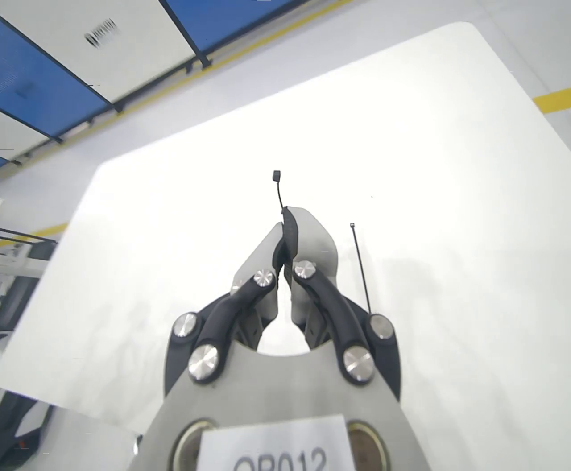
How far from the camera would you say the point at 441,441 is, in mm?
Around 164 millimeters

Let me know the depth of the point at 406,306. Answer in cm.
Around 20.6 centimeters

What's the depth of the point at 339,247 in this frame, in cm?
Around 25.6 centimeters

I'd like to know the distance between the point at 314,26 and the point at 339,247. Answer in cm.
Around 210.2 centimeters

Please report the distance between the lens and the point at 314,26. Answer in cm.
Around 159.5 centimeters

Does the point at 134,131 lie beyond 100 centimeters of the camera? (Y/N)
Y

